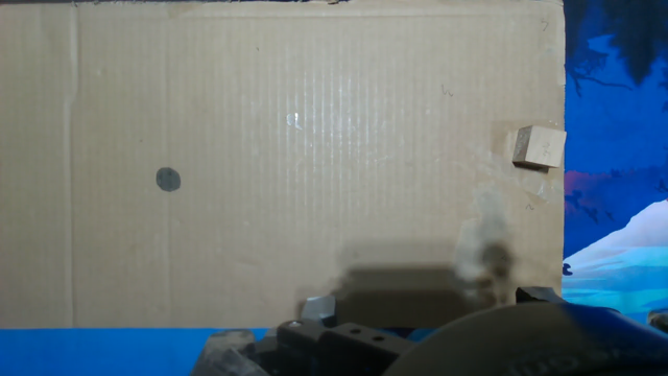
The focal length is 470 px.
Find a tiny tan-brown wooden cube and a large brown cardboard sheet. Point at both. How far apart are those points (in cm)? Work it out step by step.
Tiny tan-brown wooden cube: pixel (541, 141), depth: about 38.6 cm
Large brown cardboard sheet: pixel (330, 115), depth: about 41.8 cm
Gap in the image plane: about 17.5 cm
Depth gap = 41.8 - 38.6 = 3.2 cm
Distance = sqrt(gap in the image plane^2 + depth gap^2) = sqrt(17.5^2 + 3.2^2) = 17.8 cm
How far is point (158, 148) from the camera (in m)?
0.42
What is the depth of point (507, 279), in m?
0.42
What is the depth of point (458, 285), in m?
0.42
